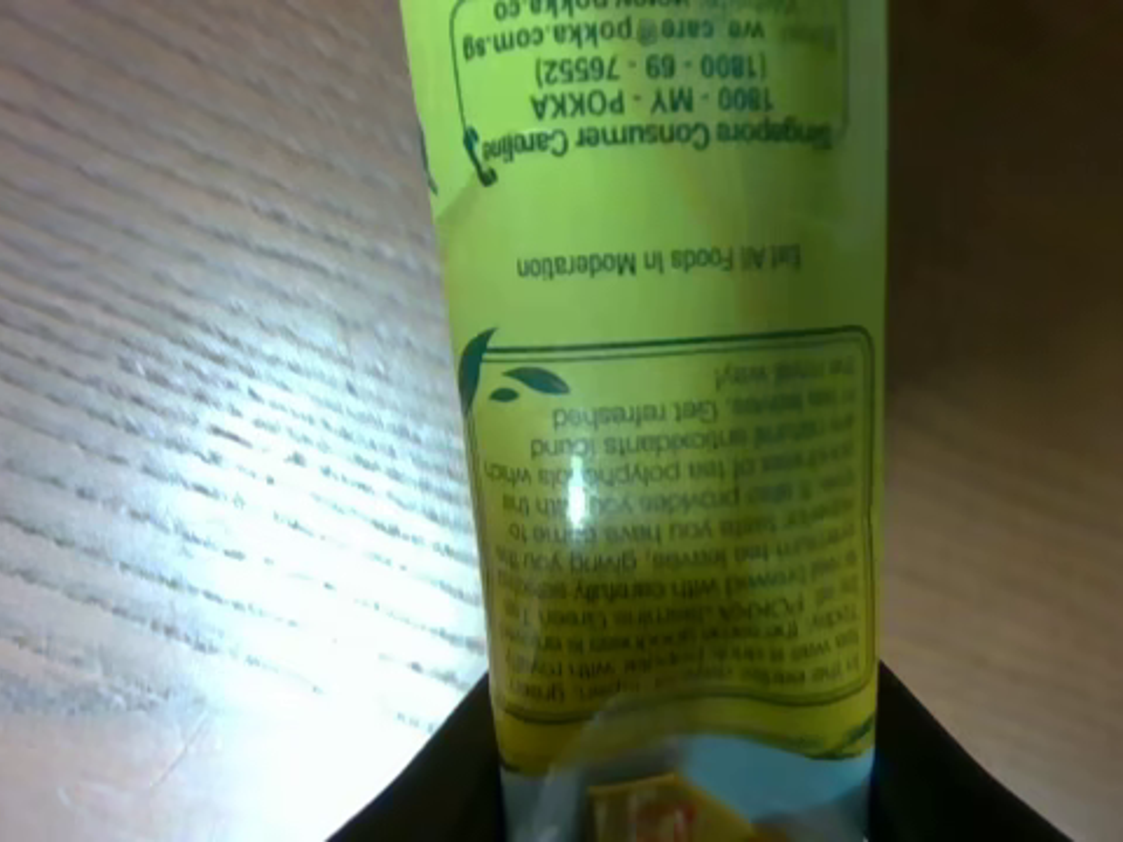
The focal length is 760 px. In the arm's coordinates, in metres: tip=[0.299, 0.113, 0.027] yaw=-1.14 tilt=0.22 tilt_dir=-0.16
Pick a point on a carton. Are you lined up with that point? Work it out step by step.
Carton: at (663, 352)
Going straight down, the gripper lands at: (639, 563)
Gap right in the image ~ -0.003 m
Gap up in the image ~ 0.048 m
Image right, in the arm's axes = (cos(yaw), sin(yaw)) = (cos(-1.14), sin(-1.14)) = (0.418, -0.909)
Image up, in the arm's axes = (-sin(yaw), cos(yaw)) = (0.909, 0.418)
Move = gap right * image right + gap up * image up = -0.003 * (0.418, -0.909) + 0.048 * (0.909, 0.418) = (0.042, 0.023) m
Target = tip + move = (0.299, 0.113) + (0.042, 0.023) = (0.341, 0.136) m
Length of the move = sqrt(0.042**2 + 0.023**2) = 0.048 m
Lined up (within 0.02 m)? 0.048 >= 0.02, so no
